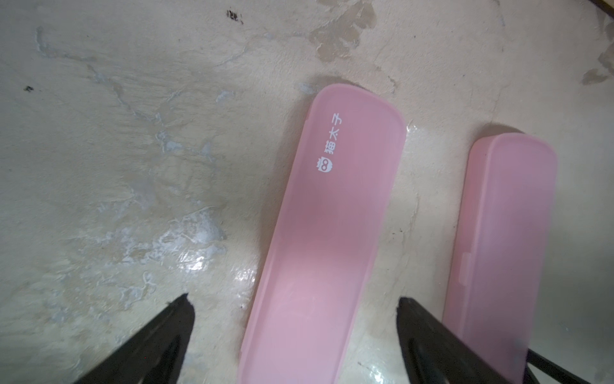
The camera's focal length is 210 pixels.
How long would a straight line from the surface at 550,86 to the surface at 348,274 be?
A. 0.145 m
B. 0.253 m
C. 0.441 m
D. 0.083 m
B
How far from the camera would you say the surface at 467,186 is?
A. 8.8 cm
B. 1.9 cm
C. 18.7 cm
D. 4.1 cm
C
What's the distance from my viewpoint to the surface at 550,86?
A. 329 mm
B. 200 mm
B
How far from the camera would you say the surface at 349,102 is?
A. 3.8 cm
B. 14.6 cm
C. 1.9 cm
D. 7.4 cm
B
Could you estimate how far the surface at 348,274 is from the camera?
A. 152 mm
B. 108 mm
A
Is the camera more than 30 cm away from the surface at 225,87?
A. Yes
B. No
B
